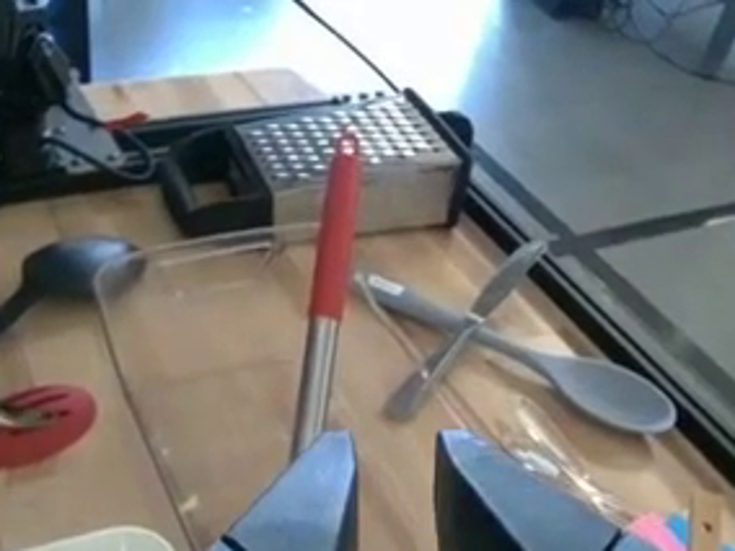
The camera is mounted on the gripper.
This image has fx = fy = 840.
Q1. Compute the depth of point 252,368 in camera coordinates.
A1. 583 millimetres

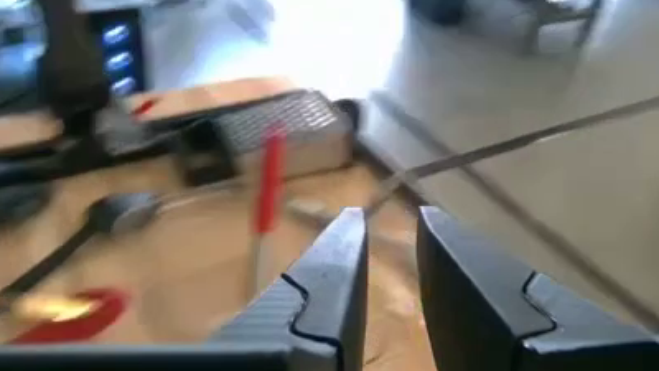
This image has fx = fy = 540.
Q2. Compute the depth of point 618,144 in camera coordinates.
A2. 2618 millimetres

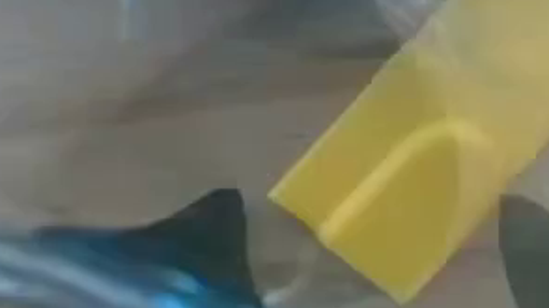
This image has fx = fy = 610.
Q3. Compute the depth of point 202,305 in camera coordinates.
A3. 83 millimetres

